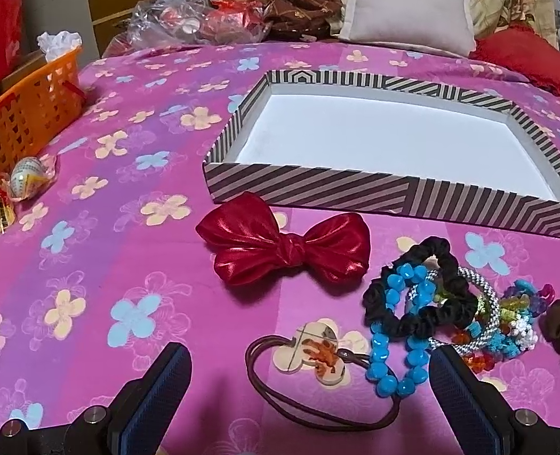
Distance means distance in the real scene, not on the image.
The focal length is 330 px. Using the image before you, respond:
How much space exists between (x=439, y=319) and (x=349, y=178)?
111 millimetres

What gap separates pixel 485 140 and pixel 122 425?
1.323ft

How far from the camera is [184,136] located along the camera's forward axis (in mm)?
347

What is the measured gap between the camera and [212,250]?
0.22m

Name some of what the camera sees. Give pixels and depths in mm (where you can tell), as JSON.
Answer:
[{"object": "black scrunchie", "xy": [421, 296], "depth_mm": 166}, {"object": "striped shallow box", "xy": [393, 192], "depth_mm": 216}, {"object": "orange basket", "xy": [4, 123]}, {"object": "wooden charm", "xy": [314, 356], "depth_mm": 155}, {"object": "blue bead bracelet", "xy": [386, 364]}, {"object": "red satin bow", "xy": [285, 249], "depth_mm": 190}]

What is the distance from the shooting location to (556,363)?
0.439 ft

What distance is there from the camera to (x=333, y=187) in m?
0.22

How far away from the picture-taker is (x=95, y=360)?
164 millimetres

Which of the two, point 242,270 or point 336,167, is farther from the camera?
point 336,167

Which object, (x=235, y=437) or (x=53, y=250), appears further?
(x=53, y=250)

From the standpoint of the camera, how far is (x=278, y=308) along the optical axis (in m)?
0.18

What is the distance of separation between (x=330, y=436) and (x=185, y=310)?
0.11 metres

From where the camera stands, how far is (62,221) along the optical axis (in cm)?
26.4

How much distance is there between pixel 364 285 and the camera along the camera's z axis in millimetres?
191

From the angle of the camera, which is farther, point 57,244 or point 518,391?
point 57,244

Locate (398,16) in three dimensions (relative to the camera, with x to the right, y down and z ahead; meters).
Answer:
(0.313, -0.613, 0.752)

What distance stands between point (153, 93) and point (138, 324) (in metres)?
0.43

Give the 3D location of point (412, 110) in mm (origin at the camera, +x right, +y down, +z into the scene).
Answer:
(158, -148, 363)
